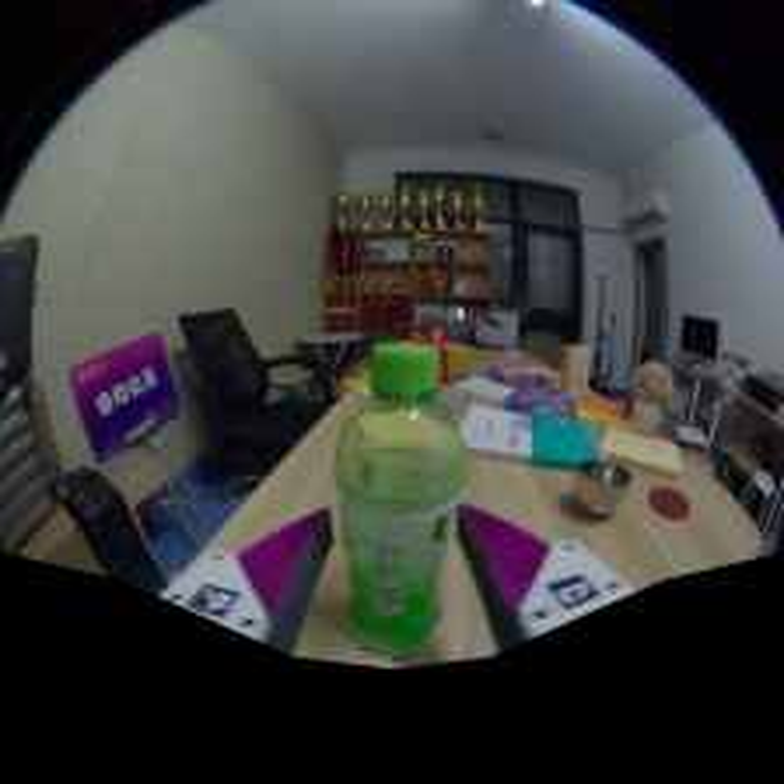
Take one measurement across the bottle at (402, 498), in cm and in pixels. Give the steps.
True span ≈ 5.3 cm
Edge pixels: (337, 498), (460, 498)
Span in the image = 460 − 337 = 123 px
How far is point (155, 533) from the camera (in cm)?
96.9
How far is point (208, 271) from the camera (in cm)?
146.5
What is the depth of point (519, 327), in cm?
338.3
